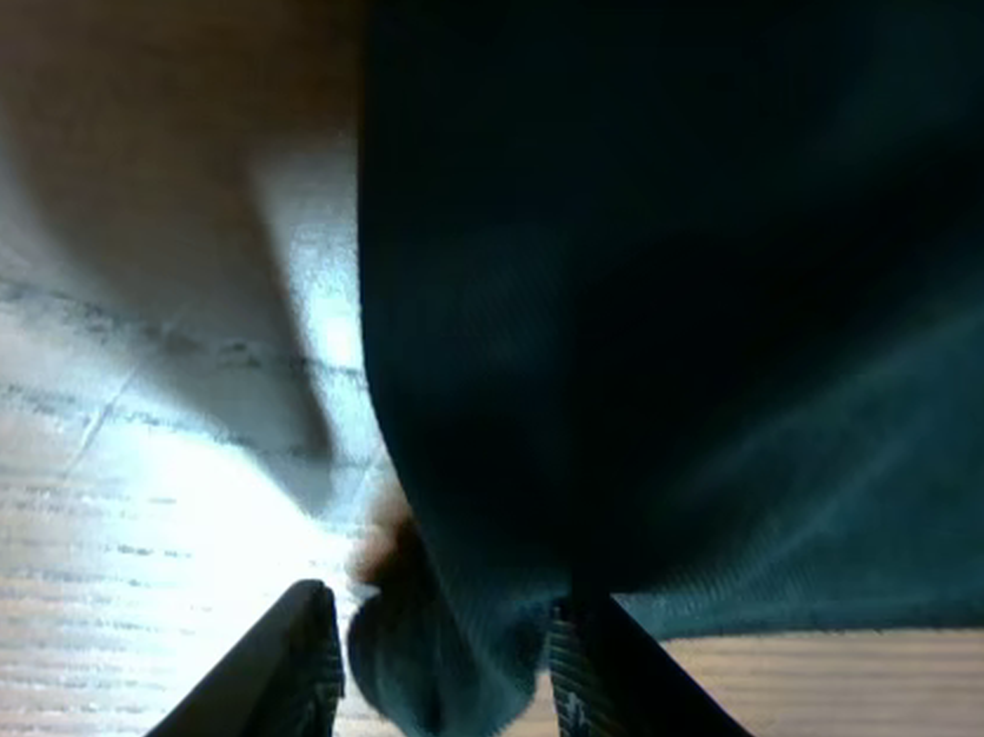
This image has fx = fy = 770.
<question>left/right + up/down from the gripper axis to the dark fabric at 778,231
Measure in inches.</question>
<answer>You'd move 1.4 inches to the right and 1.9 inches up.</answer>
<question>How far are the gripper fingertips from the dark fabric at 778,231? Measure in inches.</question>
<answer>2.4 inches from the fingertips.</answer>
